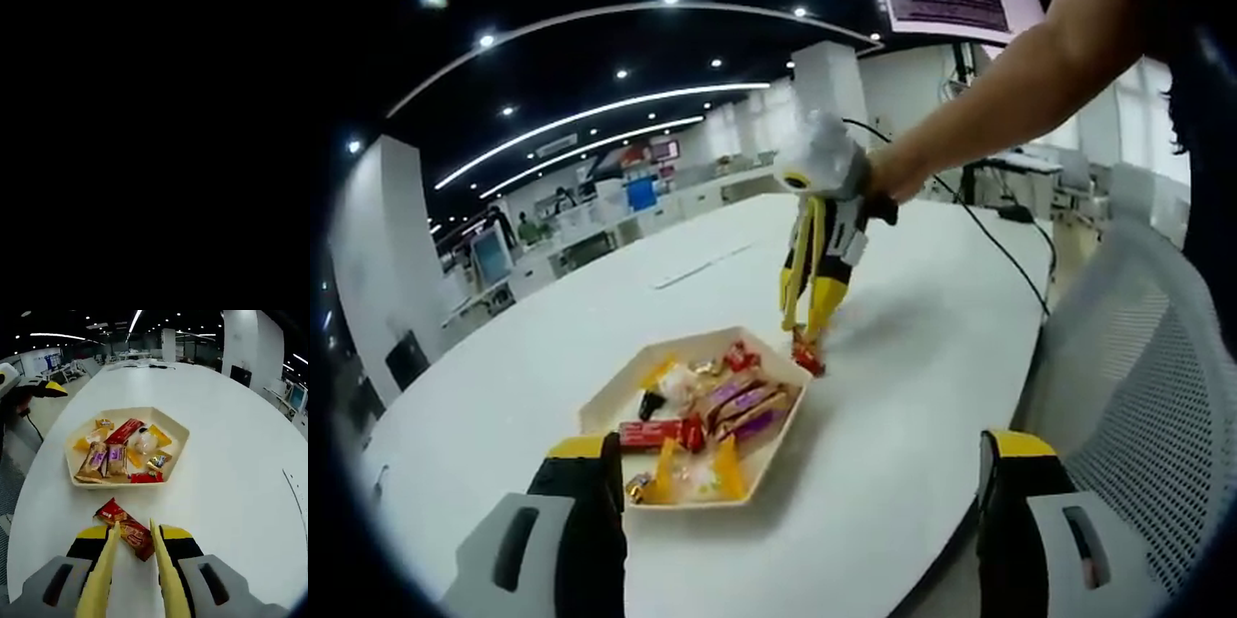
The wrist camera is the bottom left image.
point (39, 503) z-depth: 6.1 in
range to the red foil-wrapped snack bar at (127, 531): 5.4 in
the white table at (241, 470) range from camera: 8.5 in
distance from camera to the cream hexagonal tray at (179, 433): 9.3 in
